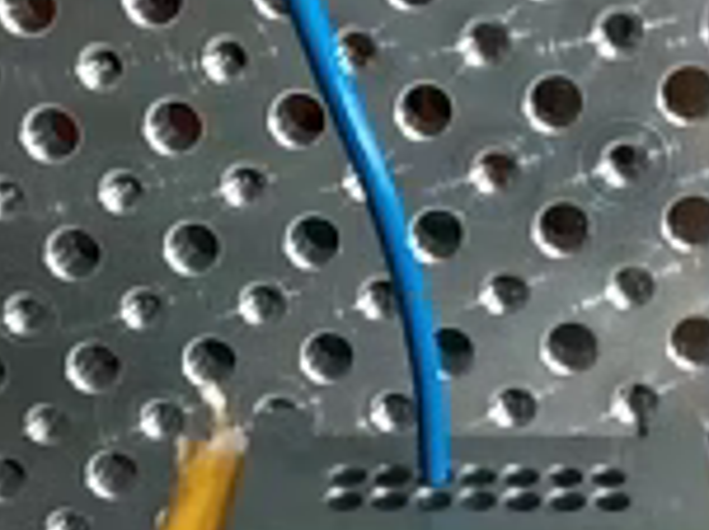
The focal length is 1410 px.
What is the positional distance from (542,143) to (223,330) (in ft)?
0.202

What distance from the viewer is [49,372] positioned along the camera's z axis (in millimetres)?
243

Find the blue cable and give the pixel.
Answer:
(335, 91)

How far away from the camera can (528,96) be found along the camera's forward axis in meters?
0.215

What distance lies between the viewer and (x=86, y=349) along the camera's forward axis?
24.2 cm

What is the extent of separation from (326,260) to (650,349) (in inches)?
2.15

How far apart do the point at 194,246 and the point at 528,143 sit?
0.059 meters

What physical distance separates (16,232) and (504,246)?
0.262ft

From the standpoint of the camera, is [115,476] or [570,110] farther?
[115,476]

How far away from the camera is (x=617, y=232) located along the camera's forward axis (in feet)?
0.719

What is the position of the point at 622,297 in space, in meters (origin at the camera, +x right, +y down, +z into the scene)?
(0.043, 0.005, 0.224)

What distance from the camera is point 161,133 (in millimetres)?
228

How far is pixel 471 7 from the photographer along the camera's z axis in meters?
0.212

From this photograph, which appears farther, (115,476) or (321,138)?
(115,476)

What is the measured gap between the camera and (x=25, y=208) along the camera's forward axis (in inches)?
9.22

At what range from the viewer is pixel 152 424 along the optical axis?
244 mm

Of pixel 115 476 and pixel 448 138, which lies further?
pixel 115 476

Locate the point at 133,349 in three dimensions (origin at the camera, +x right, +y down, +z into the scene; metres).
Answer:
(-0.037, 0.014, 0.239)
